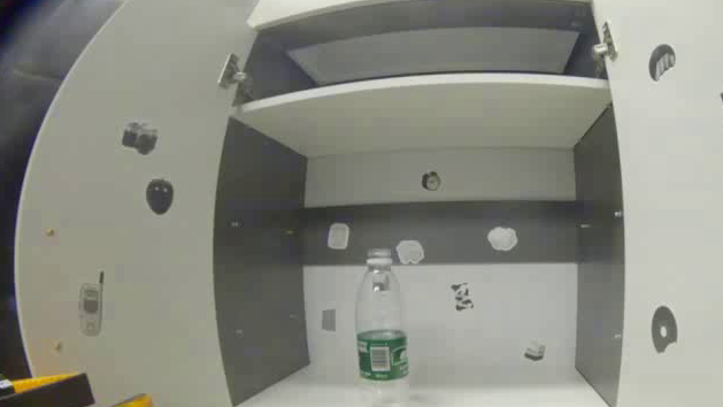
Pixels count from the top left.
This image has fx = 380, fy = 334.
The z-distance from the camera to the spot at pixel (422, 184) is 68.3 cm.
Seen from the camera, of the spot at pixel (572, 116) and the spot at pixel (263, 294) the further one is the spot at pixel (263, 294).
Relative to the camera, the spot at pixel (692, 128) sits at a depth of 18.6 cm.
